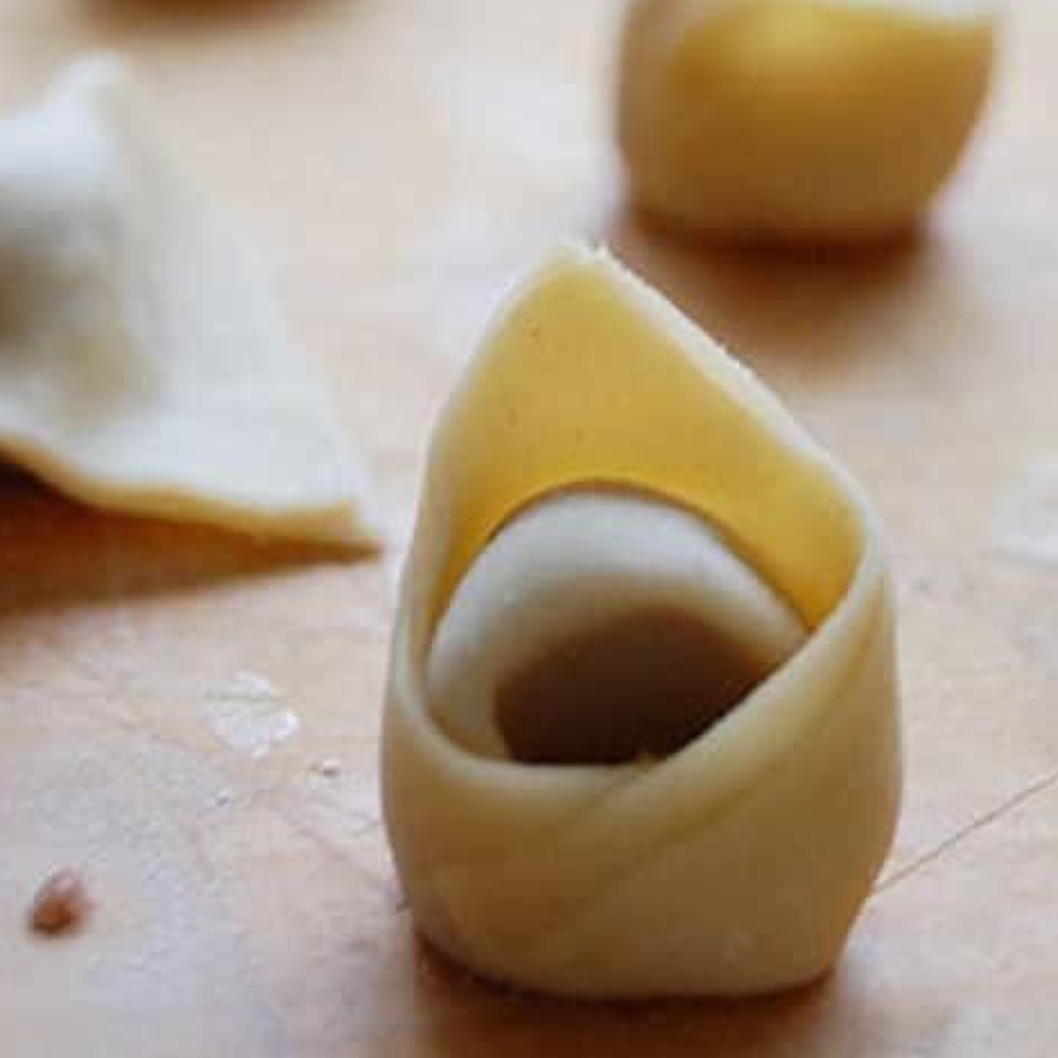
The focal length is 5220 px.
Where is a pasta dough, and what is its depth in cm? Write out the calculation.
Position in the image: (731, 787)
Endpoints: (600, 258), (672, 991)
Size in pixels = √((672 - 600)² + (991 - 258)²) = 737 px
True size ≈ 4.0 cm
Distance = focal length × true size / size in pixels = 5220 × 4.0 / 737 = 28.3 cm
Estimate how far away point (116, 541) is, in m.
0.33
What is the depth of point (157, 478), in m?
0.33
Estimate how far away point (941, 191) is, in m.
0.36
